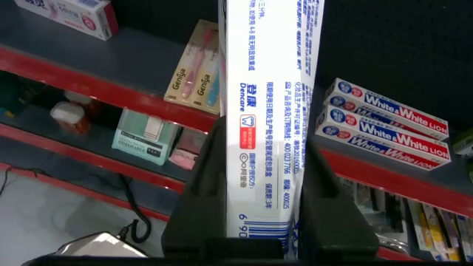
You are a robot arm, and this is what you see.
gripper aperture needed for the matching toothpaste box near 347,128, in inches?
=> About 2.0 inches
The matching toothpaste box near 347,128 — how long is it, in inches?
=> About 8.5 inches
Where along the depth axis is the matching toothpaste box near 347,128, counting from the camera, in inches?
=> About 15.1 inches
